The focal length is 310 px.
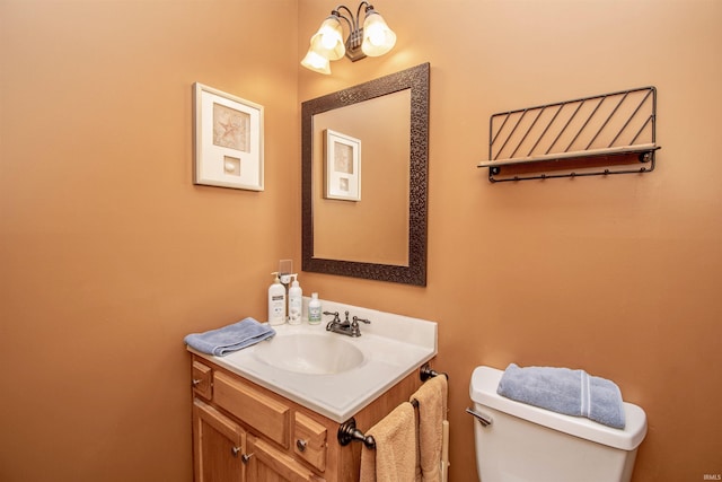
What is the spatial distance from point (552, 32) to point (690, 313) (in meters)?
0.92

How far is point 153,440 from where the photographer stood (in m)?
1.17

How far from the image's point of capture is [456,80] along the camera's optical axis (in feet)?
3.80

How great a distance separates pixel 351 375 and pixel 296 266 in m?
0.80

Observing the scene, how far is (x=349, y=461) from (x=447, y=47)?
142cm

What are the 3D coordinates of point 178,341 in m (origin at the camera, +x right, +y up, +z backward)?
(-0.72, -0.40, -1.22)

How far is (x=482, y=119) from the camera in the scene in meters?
1.11

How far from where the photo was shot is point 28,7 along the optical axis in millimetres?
883

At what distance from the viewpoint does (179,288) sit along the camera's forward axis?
1218 mm

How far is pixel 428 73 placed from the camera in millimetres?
1196

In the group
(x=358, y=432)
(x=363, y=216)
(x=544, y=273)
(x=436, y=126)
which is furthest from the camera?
(x=363, y=216)

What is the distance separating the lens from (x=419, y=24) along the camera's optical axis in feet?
4.07

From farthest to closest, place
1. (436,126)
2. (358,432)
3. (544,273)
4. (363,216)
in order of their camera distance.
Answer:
(363,216)
(436,126)
(544,273)
(358,432)

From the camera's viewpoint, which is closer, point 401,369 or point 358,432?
point 358,432

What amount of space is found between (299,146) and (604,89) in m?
1.27

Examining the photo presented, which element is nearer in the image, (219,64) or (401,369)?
(401,369)

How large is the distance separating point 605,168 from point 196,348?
1.49 metres

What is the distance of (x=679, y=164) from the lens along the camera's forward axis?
2.70ft

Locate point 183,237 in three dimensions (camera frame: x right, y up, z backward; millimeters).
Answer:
(-704, 13, -1219)

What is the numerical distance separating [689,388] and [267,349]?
4.41 feet

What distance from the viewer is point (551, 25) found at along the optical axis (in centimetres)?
98

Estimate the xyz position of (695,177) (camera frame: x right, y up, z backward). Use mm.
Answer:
(879, 166, -809)

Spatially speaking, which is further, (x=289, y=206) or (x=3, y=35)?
(x=289, y=206)
